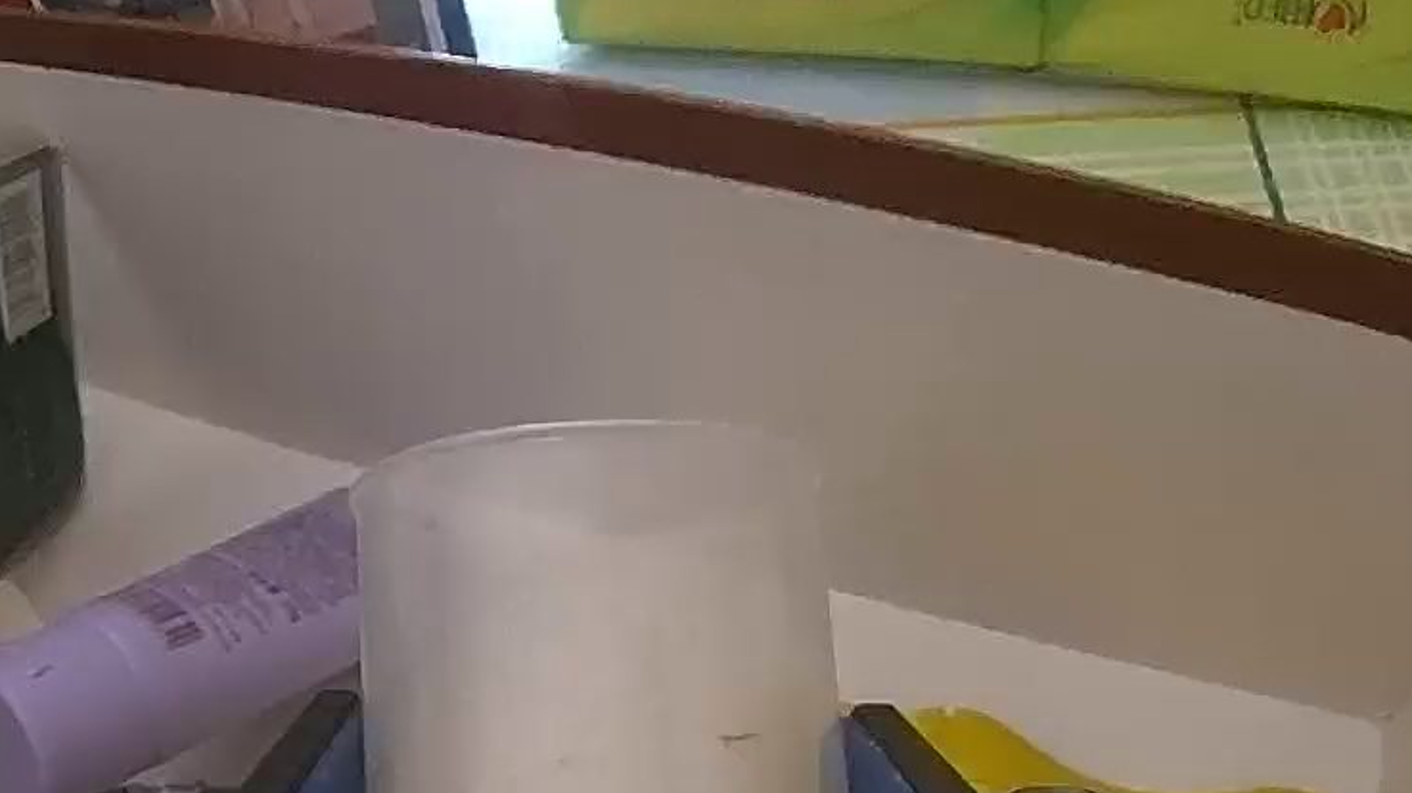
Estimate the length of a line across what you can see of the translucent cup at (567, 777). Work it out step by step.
True size ≈ 4.3 cm
Opposite edges: (368, 790), (829, 761)
Size in the image = sqrt((829 - 368)^2 + (790 - 761)^2) = 462 px
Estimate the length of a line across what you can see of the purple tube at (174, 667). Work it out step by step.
True size ≈ 2.9 cm
Opposite edges: (134, 585), (208, 737)
Size in the image = sqrt((208 - 134)^2 + (737 - 585)^2) = 169 px
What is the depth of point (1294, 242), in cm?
17.1
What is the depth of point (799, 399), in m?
0.232
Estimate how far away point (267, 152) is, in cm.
23.6
